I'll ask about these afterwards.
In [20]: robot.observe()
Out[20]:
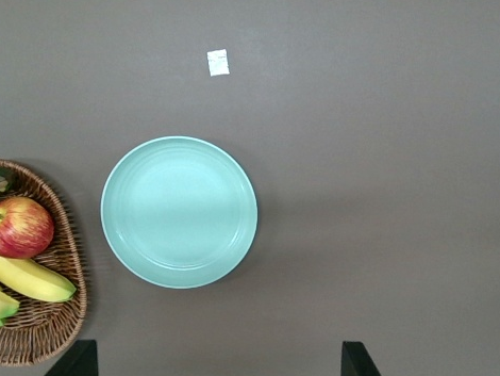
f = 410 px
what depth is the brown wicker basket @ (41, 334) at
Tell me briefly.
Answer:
55.0 centimetres.
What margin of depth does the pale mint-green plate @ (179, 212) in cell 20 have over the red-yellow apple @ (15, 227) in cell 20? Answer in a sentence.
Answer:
I'd say 7.6 centimetres.
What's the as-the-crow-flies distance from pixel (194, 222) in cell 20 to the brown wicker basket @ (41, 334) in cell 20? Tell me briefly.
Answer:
Somewhere around 25.8 centimetres.
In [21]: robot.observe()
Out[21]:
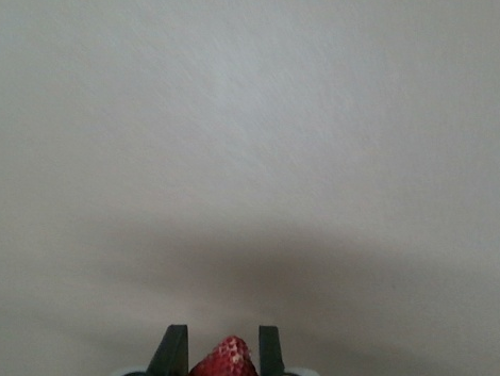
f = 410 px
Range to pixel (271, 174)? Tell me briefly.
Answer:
Roughly 20.8 centimetres from the viewpoint.
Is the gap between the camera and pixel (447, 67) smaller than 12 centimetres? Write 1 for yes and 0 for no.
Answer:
0
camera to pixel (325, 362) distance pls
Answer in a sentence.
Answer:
I'd say 21.1 centimetres.
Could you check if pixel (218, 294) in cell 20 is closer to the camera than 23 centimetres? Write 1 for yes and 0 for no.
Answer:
0
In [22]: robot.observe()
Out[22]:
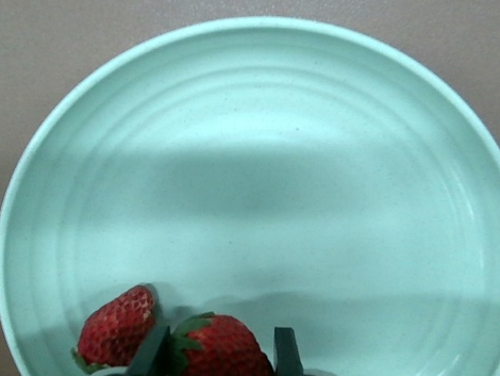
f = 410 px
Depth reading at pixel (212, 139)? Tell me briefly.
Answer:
16.4 centimetres from the camera.
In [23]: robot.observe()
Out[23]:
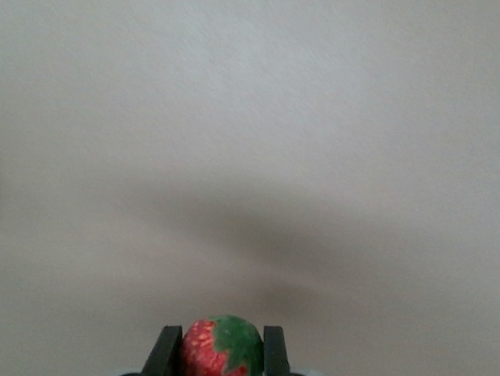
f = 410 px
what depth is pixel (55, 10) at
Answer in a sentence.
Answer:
That's 28.8 centimetres.
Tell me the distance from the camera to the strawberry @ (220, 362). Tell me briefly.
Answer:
Depth: 13.9 centimetres.
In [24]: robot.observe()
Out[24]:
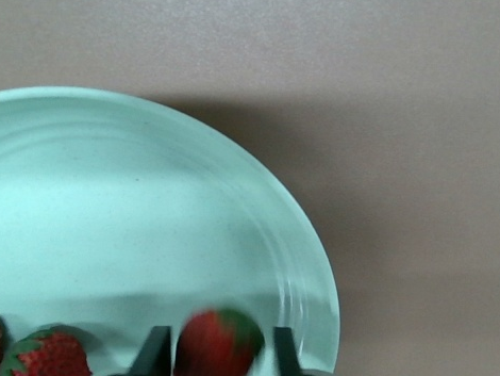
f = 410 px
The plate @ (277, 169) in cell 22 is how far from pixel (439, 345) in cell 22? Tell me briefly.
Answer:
Best guess: 10.1 centimetres.
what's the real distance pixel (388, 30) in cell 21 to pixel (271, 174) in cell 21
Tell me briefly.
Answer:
Roughly 9.1 centimetres in a straight line.
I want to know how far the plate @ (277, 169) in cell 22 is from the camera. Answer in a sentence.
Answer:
The depth is 16.6 centimetres.
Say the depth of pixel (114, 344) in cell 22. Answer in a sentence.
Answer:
It's about 15.2 centimetres away.
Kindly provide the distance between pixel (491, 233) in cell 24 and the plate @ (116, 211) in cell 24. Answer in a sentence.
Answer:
The distance is about 16.6 centimetres.
